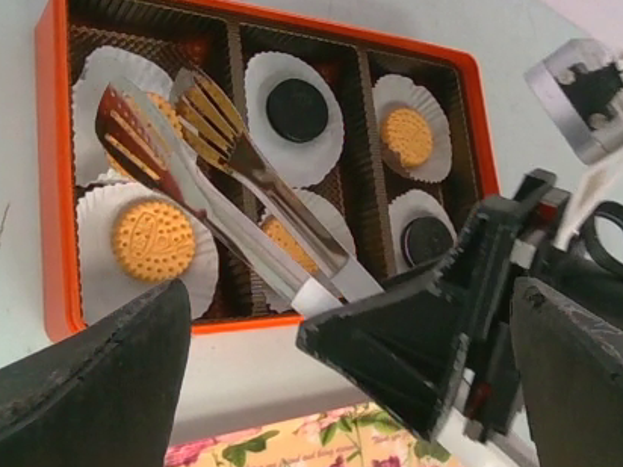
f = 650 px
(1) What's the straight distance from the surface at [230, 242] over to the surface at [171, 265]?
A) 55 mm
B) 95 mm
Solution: B
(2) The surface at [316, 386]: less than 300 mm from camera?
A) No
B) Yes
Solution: A
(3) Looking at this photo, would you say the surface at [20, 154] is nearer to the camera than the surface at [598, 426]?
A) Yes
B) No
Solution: B
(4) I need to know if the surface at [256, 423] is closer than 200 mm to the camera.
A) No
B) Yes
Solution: A
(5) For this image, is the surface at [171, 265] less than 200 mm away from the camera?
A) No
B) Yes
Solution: A
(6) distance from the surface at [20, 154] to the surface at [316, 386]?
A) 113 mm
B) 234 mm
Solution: B
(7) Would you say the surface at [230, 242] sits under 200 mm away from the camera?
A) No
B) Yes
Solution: A
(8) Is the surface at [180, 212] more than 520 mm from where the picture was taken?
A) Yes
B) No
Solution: B
